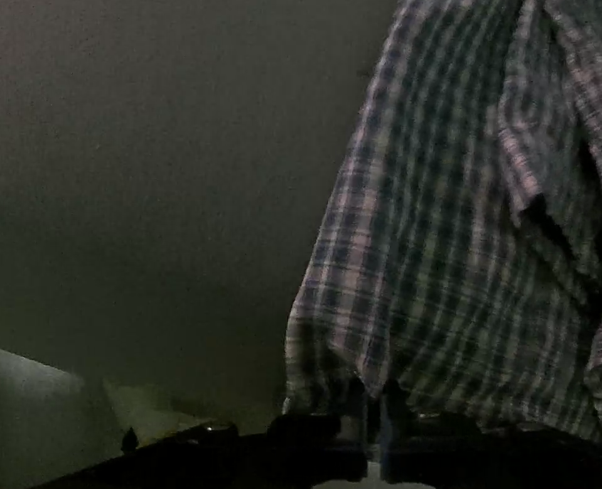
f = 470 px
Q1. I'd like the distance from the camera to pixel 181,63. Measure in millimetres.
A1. ~165 mm

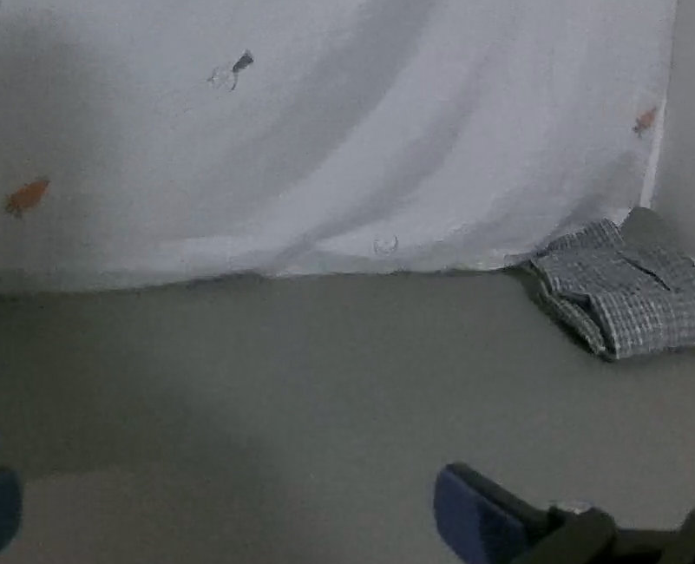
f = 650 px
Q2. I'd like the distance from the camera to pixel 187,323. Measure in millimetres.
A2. ~695 mm

